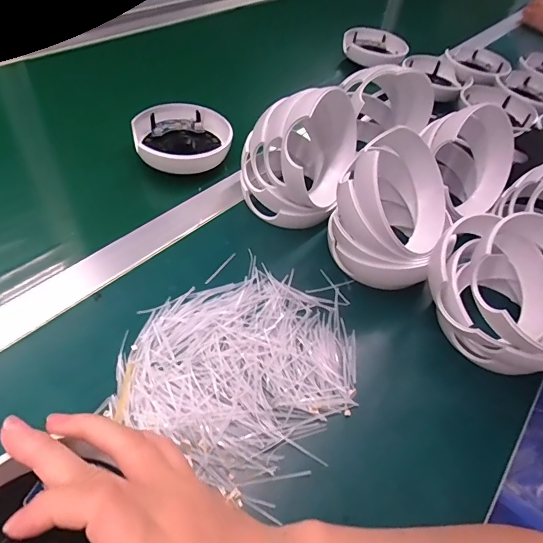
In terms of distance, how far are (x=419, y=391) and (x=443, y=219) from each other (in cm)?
17.6

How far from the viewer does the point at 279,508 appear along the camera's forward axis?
0.280 m

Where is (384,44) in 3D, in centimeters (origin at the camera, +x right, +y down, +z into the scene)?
(22.0, -44.0, 80.8)

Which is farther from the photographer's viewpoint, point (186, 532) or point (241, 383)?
point (241, 383)

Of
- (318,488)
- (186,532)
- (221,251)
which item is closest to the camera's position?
(186,532)

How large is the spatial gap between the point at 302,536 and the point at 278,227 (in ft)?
1.048

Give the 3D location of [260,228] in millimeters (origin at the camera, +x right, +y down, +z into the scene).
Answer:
(-13, -49, 471)

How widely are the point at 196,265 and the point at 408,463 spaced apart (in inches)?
9.98

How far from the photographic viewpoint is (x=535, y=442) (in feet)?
2.758

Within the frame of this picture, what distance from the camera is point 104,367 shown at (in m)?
0.331

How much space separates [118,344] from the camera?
0.346 m

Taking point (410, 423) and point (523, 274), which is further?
point (523, 274)

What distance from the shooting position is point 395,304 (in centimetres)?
41.2

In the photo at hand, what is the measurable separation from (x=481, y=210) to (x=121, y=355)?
41.9 centimetres

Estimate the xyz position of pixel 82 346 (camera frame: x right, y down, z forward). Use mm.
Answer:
(-156, 62, 343)

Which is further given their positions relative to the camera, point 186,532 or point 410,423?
point 410,423

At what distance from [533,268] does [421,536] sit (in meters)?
0.267

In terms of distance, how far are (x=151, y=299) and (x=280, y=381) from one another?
136mm

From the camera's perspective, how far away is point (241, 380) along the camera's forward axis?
331mm

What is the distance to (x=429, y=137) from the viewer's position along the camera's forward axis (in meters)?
0.438

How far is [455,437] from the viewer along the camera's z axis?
0.339 meters

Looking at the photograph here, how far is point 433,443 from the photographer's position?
1.091ft

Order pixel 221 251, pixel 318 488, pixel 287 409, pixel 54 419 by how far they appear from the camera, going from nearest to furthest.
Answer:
pixel 54 419
pixel 318 488
pixel 287 409
pixel 221 251
